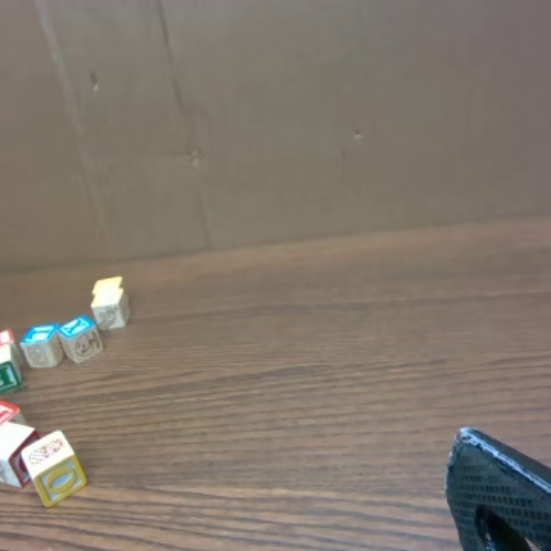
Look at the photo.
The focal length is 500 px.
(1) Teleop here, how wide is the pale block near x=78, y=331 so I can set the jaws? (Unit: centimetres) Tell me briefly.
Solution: The breadth of the pale block near x=78, y=331 is about 3.5cm.
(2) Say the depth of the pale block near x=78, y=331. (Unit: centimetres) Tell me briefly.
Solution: The camera is separated from the pale block near x=78, y=331 by 46.9cm.
